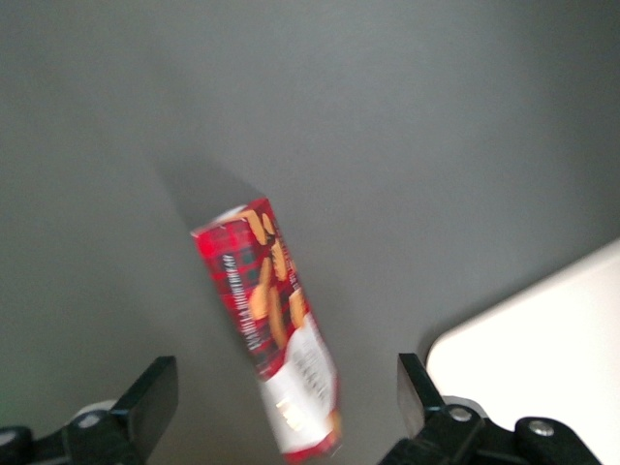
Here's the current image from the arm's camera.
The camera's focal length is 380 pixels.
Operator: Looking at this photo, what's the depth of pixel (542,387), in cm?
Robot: 39.4cm.
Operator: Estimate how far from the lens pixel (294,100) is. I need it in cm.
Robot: 34.6cm.
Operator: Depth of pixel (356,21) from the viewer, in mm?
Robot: 330mm.
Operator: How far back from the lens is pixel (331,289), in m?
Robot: 0.384m.
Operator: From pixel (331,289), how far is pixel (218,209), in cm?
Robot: 13.9cm.
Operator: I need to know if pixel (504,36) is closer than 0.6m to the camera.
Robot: Yes.
